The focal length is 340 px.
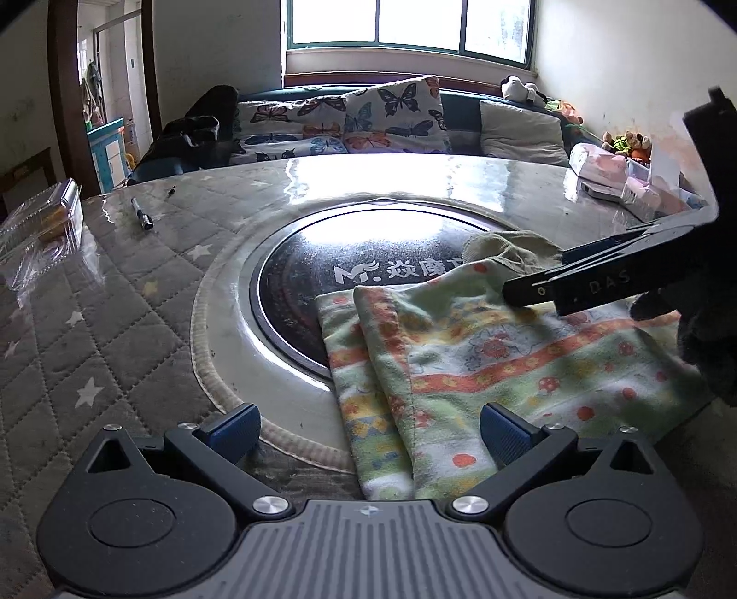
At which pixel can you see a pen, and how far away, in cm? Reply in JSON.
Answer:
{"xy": [141, 214], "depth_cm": 32.4}

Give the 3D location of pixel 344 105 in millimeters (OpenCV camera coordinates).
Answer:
(-144, -1147, 1532)

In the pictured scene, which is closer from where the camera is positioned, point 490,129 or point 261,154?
point 261,154

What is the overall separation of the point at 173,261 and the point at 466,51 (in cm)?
300.9

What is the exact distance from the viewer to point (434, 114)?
1.62 metres

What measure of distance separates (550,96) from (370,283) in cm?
302.5

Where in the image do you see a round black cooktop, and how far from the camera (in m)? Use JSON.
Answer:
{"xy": [332, 267], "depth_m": 0.261}

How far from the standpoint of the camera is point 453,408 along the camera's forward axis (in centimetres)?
14.7

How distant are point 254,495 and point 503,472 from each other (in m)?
0.06

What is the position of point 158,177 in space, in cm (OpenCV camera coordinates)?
(-83.0, -57.1, 105.1)

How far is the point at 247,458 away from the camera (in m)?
0.14

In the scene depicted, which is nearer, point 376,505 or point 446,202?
point 376,505

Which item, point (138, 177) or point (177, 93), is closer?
point (138, 177)

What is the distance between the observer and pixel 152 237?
300 millimetres

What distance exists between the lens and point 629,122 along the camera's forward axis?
55.78 inches

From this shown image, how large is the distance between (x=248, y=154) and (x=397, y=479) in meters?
1.69

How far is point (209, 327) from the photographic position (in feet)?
0.68

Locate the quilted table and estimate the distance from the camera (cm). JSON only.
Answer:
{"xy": [92, 323], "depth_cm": 20.3}

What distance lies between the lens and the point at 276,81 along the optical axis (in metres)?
1.56

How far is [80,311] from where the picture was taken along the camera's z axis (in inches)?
8.35

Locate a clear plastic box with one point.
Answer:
(42, 226)

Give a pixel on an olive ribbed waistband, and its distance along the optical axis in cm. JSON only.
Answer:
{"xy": [511, 249], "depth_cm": 25.1}
